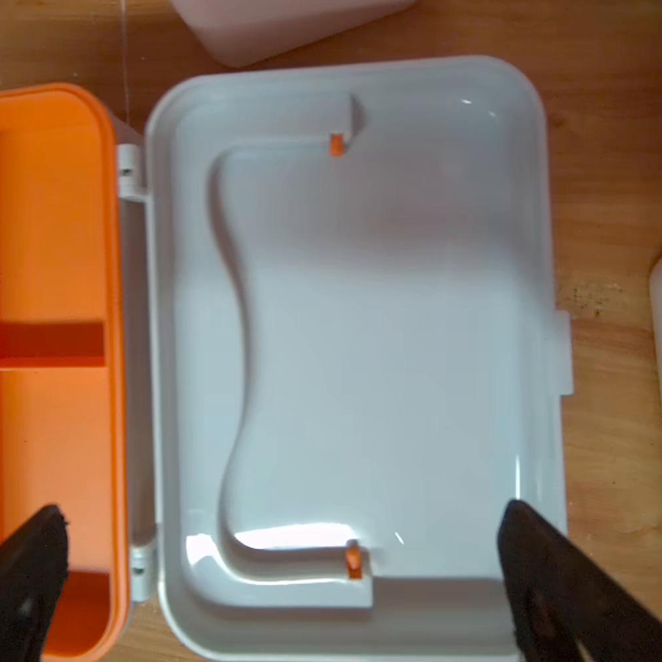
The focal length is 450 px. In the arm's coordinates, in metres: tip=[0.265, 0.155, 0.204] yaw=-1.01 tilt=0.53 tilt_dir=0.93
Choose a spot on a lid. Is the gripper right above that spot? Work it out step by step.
Lid: pixel (362, 356)
Going straight down, the gripper lands at: (336, 406)
Gap right in the image ≈ 0.011 m
Gap up in the image ≈ 0.021 m
Image right, in the arm's axes = (cos(yaw), sin(yaw)) = (cos(-1.01), sin(-1.01)) = (0.532, -0.847)
Image up, in the arm's axes = (-sin(yaw), cos(yaw)) = (0.847, 0.532)
Move = gap right × image right + gap up × image up = 0.011 × (0.532, -0.847) + 0.021 × (0.847, 0.532) = (0.024, 0.002) m
Goal = tip + move = (0.265, 0.155) + (0.024, 0.002) = (0.289, 0.157) m
Length of the move = √(0.024² + 0.002²) = 0.024 m
Lined up (within 0.02 m)? 0.024 ≥ 0.02, so no
